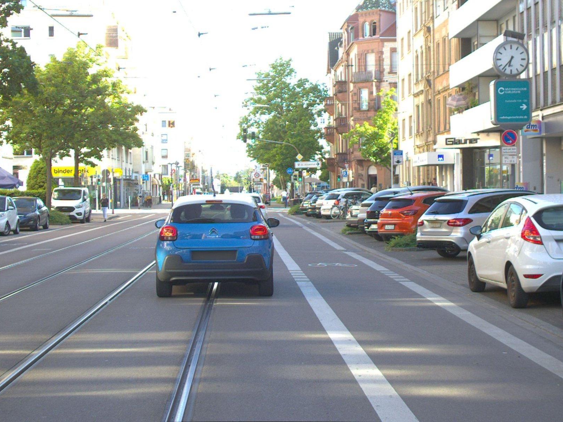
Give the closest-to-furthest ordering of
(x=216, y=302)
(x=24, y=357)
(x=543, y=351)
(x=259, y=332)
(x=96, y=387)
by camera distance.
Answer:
1. (x=96, y=387)
2. (x=24, y=357)
3. (x=543, y=351)
4. (x=259, y=332)
5. (x=216, y=302)

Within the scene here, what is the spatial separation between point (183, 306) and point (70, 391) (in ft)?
20.9

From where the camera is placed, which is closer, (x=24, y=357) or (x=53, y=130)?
(x=24, y=357)

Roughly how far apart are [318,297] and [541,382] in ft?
24.7

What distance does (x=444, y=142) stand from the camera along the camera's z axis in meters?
76.0

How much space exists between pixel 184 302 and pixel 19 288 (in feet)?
12.3

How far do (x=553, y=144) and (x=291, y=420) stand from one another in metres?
46.6

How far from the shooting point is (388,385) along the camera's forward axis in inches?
372

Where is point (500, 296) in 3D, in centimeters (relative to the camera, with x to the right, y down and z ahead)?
(309, 120, 1705)

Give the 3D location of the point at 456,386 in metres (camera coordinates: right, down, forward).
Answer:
(1.37, 1.36, 9.44)

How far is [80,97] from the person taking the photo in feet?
231

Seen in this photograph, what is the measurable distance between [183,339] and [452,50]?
6314cm

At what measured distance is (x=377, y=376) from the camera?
989 cm

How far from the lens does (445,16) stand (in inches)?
2990

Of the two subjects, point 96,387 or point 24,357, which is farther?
point 24,357

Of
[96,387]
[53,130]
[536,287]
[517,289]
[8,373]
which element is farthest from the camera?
[53,130]

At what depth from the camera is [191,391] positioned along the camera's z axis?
9.38 meters

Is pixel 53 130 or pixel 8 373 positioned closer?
pixel 8 373

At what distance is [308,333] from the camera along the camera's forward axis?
12.7 m

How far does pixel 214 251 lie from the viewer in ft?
54.1

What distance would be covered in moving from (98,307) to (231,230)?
2.19 metres

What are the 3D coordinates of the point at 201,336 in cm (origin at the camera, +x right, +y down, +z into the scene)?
(-84, 130, 1259)

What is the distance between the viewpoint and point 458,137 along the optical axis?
6233 centimetres
